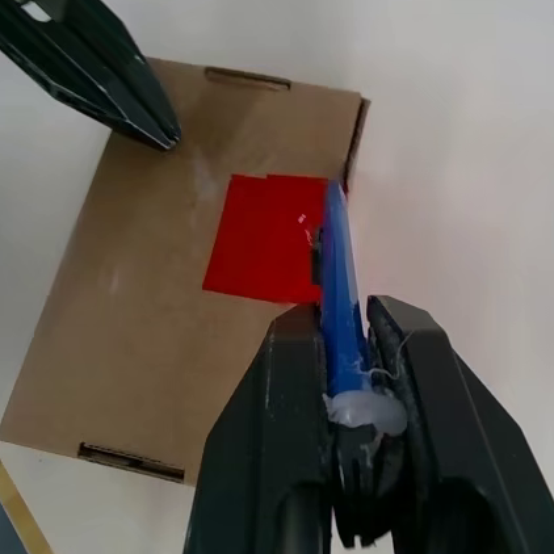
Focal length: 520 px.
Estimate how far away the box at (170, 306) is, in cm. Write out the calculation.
True span ≈ 14.2 cm
Edge pixels: (110, 465), (260, 75)
Apparent span = √((260 − 110)² + (465 − 75)²) = 418 px
Distance = focal length × true span / apparent span = 520 × 14.2 / 418 = 17.7 cm
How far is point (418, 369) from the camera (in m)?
0.068
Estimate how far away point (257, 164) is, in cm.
18.2
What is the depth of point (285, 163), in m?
0.182
